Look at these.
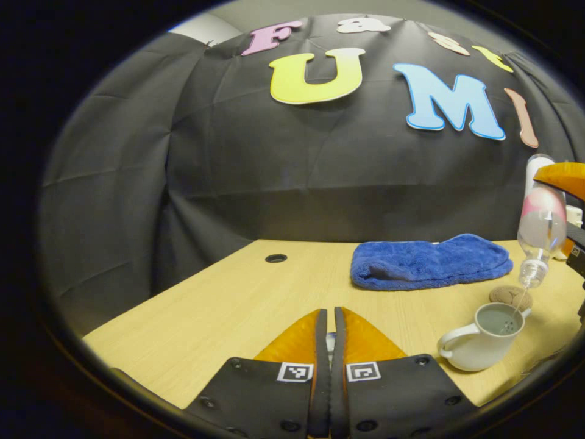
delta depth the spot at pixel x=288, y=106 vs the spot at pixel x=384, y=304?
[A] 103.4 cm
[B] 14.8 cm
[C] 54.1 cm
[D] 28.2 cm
D
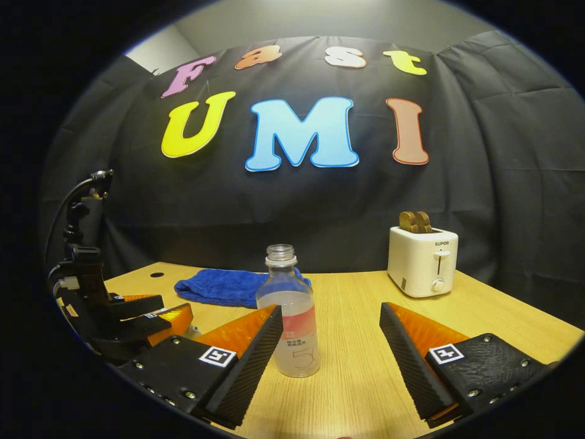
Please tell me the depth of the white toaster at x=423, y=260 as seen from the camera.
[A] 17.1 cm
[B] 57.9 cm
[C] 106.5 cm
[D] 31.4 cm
D
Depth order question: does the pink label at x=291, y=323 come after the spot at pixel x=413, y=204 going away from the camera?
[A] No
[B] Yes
A
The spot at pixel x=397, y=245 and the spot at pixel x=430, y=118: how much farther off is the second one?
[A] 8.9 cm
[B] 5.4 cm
A
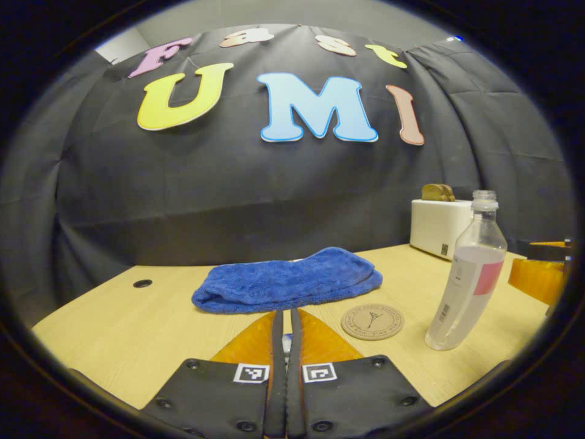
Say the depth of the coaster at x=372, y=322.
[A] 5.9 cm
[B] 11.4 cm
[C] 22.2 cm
C
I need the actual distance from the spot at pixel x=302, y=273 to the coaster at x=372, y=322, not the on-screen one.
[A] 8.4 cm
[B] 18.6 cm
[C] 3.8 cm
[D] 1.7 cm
B
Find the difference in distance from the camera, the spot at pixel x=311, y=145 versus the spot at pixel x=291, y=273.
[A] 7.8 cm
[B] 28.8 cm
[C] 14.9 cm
C
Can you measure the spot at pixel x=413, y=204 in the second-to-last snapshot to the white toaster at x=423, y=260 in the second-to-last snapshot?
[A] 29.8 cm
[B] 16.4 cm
A
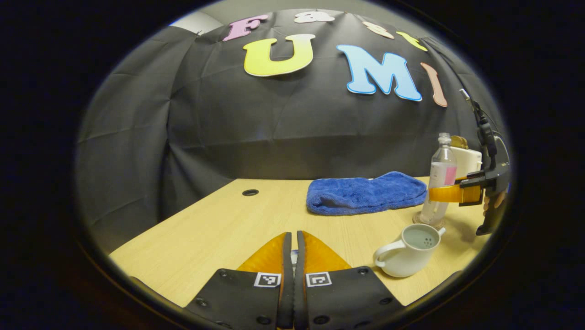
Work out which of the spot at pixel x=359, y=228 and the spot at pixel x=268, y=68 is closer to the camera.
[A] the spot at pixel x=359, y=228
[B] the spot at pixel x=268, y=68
A
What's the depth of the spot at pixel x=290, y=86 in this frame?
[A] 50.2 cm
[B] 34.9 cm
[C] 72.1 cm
A
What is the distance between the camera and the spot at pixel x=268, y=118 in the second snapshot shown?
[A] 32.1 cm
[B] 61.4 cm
B
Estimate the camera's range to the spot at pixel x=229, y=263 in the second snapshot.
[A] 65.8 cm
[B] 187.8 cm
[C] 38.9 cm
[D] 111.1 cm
A
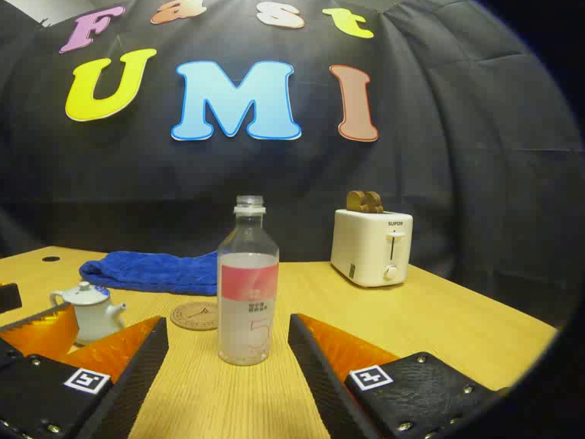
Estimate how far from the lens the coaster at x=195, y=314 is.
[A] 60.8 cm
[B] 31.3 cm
B
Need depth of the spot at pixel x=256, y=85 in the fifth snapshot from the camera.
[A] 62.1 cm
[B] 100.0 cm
A
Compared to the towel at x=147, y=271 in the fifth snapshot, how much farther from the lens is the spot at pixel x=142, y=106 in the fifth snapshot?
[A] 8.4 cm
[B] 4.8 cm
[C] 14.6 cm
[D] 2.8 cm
C
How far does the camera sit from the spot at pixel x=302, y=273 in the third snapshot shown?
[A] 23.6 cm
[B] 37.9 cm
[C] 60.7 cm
B
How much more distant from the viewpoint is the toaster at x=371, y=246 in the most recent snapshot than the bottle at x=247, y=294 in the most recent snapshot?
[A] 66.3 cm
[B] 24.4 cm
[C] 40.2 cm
B
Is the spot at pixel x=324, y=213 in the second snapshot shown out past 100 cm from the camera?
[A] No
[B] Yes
A
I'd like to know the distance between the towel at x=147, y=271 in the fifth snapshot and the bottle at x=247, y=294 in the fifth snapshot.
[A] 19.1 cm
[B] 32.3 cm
B
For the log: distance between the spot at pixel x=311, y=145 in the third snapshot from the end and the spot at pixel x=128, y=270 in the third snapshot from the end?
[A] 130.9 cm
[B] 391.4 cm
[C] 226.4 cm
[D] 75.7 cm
D
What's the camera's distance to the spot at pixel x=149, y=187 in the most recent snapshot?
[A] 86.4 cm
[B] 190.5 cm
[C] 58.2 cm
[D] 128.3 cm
C
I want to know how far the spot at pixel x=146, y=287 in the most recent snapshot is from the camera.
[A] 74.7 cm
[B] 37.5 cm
B
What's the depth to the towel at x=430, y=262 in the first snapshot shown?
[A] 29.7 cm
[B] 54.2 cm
A
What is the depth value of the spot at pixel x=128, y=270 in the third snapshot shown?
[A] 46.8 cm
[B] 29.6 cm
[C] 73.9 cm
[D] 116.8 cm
A
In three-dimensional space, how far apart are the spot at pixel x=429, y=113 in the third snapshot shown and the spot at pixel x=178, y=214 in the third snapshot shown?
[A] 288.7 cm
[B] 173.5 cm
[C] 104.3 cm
C
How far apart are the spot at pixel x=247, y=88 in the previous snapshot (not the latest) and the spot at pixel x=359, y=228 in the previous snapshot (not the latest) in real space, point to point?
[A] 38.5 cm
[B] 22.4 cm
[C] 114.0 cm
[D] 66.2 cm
D
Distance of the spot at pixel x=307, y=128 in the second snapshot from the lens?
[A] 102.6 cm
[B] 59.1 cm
B
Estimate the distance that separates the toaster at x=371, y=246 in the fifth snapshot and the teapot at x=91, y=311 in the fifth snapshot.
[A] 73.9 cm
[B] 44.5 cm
B
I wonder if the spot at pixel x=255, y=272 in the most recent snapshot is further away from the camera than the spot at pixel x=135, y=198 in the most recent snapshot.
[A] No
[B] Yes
A
